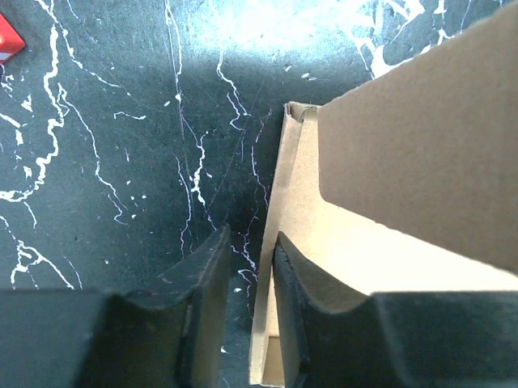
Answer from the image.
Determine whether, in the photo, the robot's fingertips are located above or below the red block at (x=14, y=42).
Below.
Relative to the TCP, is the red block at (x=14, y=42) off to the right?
no
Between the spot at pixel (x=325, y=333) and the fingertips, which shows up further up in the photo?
The fingertips.
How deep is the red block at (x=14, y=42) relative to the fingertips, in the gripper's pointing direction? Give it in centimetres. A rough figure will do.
Approx. 4 centimetres.
